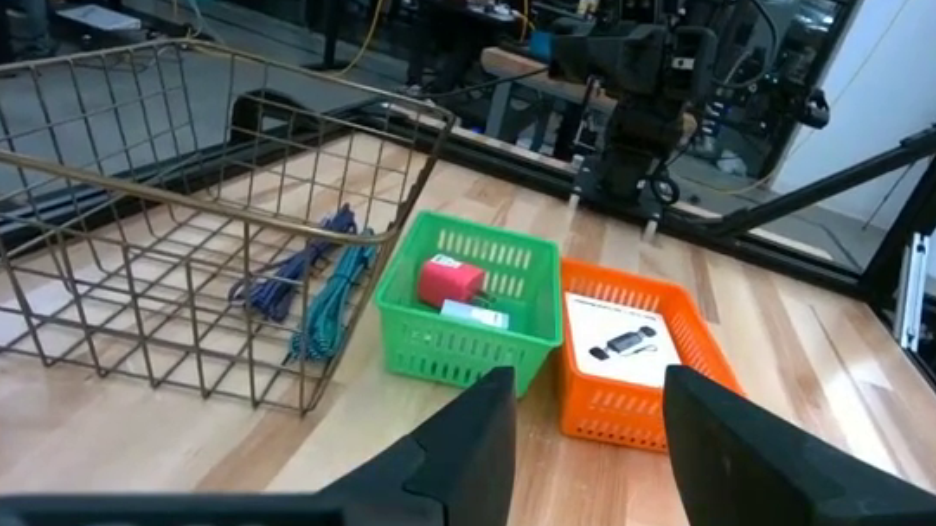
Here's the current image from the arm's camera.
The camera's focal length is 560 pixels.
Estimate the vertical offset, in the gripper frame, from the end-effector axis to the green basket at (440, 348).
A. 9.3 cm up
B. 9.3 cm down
B
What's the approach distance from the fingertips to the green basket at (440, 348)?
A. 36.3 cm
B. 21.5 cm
B
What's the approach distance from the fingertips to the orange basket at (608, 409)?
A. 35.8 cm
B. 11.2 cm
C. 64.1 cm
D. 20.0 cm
D
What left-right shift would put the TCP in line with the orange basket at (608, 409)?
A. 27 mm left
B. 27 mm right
B
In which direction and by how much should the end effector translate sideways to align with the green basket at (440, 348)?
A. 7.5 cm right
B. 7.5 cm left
B
